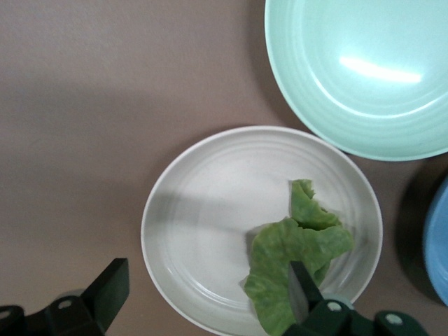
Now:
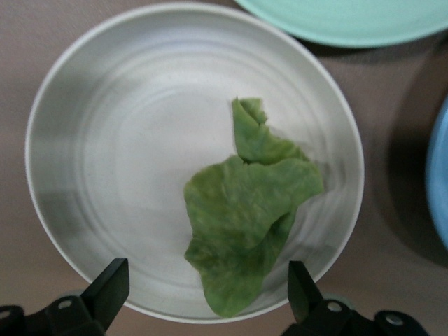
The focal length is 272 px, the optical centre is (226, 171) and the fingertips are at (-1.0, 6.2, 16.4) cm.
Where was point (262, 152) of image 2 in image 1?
[311, 218]
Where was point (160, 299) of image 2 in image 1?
[220, 320]
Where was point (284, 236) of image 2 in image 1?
[322, 277]
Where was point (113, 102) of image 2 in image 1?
[204, 175]
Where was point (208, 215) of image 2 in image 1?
[269, 261]
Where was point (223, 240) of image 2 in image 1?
[277, 278]
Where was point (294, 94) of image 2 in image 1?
[336, 180]
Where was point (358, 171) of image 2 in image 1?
[378, 234]
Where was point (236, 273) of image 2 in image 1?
[286, 304]
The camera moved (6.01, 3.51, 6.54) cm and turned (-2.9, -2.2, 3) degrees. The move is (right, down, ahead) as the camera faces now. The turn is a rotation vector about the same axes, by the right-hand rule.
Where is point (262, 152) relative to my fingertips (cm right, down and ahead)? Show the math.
Match in image 1: (311, 218)
Lens distortion: small
With the camera's turn undone = (311, 218) rotated by (2.9, 2.2, -3) degrees = (324, 200)
Shift in x = 324 - 262 = 62 px
Pixels from centre = 324 - 226 = 98 px
Depth = (focal length * move right - pixels from centre * move ahead) / shift = (272 * 6.01 - 98 * 6.54) / 62 = (1634.72 - 640.92) / 62 = 993.8 / 62 = 16.0 cm
Right of the camera = (x - centre x) * depth / focal length = (262 - 226) * 16.0 / 272 = 2.1 cm
Down from the camera = (y - centre y) * depth / focal length = (152 - 171) * 16.0 / 272 = -1.1 cm
From the fingertips = (right, down, depth) - fingertips = (2.1, -1.1, 16.0) - (-1.0, 6.2, 16.4) = (3.1, -7.3, -0.4) cm
Between the fingers? no
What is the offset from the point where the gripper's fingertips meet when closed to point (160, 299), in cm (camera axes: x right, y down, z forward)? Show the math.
Match in image 1: (220, 320)
Lens distortion: small
With the camera's turn undone = (220, 320) rotated by (2.9, 2.2, -3) degrees = (238, 302)
Shift in x = 238 - 160 = 78 px
Pixels from centre = 238 - 226 = 12 px
Depth = (focal length * move right - pixels from centre * move ahead) / shift = (272 * 6.01 - 12 * 6.54) / 78 = (1634.72 - 78.48) / 78 = 1556.24 / 78 = 20.0 cm
Right of the camera = (x - centre x) * depth / focal length = (160 - 226) * 20.0 / 272 = -4.9 cm
Down from the camera = (y - centre y) * depth / focal length = (299 - 171) * 20.0 / 272 = 9.4 cm
From the fingertips = (right, down, depth) - fingertips = (-4.9, 9.4, 20.0) - (-1.0, 6.2, 16.4) = (-3.9, 3.2, 3.6) cm
Between the fingers? no
